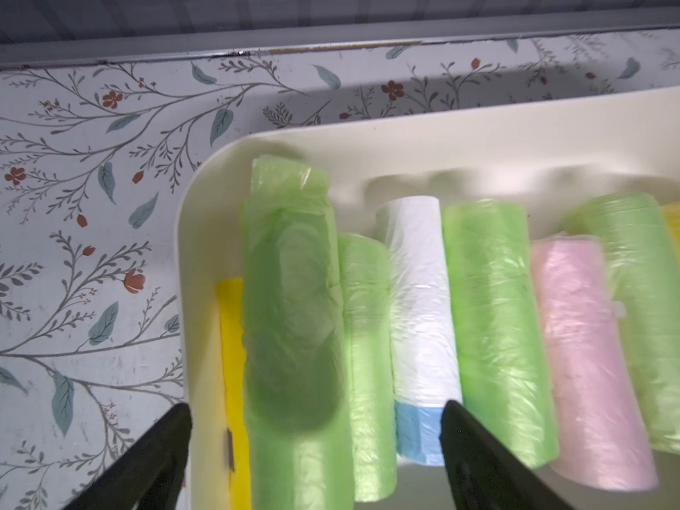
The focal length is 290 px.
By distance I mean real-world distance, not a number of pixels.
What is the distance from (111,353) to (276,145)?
0.181 metres

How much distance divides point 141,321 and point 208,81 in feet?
0.629

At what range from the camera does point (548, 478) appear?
8.12 inches

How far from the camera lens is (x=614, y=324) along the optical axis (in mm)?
187

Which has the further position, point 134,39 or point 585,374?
point 134,39

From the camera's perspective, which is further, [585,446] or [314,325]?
[585,446]

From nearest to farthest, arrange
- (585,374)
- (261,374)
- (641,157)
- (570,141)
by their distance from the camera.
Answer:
(261,374)
(585,374)
(570,141)
(641,157)

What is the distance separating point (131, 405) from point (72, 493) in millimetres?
60

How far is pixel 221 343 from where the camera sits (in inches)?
6.60

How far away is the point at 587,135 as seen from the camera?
0.215 metres

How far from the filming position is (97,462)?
0.582ft

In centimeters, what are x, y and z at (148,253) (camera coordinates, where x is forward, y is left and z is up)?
(20.5, 14.7, 0.1)

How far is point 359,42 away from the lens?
262 mm

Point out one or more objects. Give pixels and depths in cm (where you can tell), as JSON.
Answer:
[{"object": "white roll", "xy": [417, 286], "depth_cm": 17.4}, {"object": "storage box", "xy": [390, 145], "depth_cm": 18.0}, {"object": "short yellow roll", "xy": [232, 352], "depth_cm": 16.4}, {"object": "light green roll", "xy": [290, 308]}]

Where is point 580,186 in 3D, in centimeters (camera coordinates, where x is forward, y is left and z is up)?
(24.8, -19.0, 5.1)

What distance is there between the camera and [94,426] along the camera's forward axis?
0.594 feet

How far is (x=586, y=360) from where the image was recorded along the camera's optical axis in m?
0.179

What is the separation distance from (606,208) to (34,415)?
1.325ft
